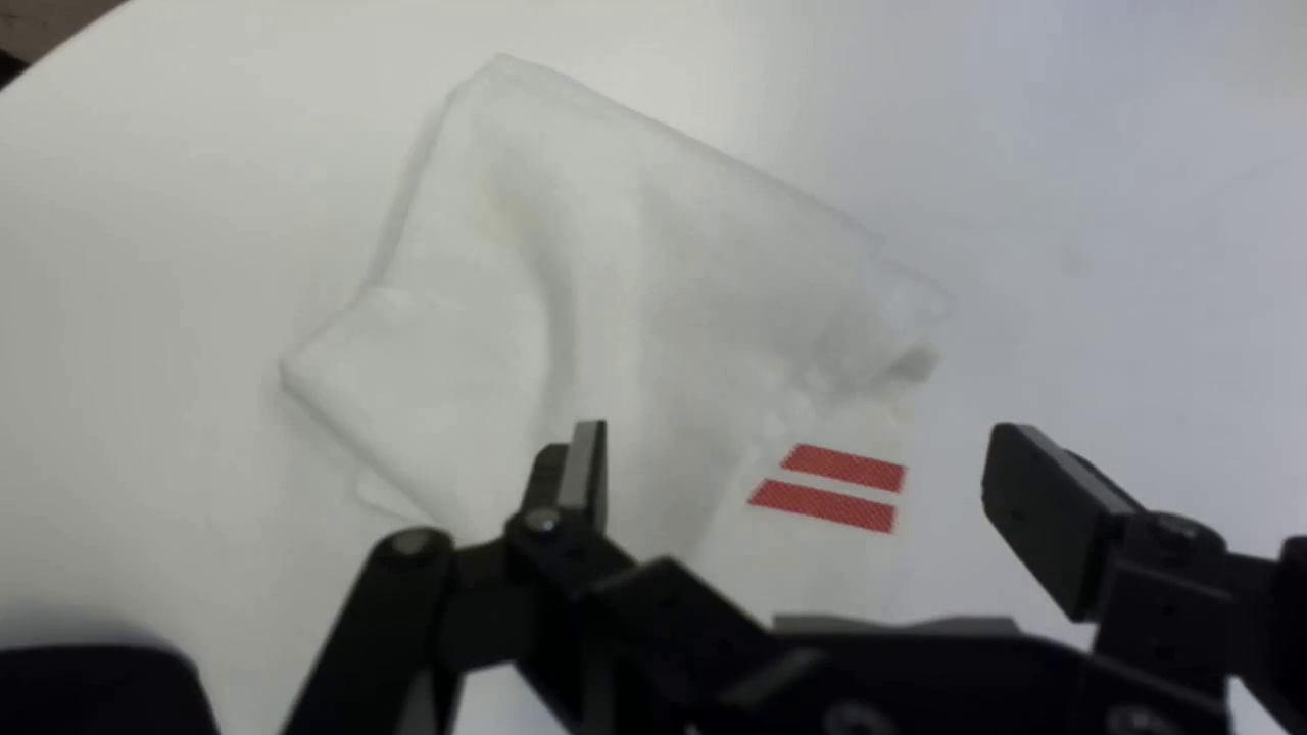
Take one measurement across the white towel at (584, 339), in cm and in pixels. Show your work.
Real span ~ 16.0 cm
Endpoints: (403, 225), (777, 460)
Apparent span = sqrt((777 - 403)**2 + (460 - 225)**2) = 442 px
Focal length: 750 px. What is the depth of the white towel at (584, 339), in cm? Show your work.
Depth = focal length * real span / apparent span = 750 * 16.0 / 442 = 27.1 cm
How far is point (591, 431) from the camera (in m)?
0.153
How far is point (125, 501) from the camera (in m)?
0.282
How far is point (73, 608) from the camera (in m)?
0.284
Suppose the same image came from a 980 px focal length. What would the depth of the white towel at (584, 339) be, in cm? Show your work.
Depth = focal length * real span / apparent span = 980 * 16.0 / 442 = 35.5 cm
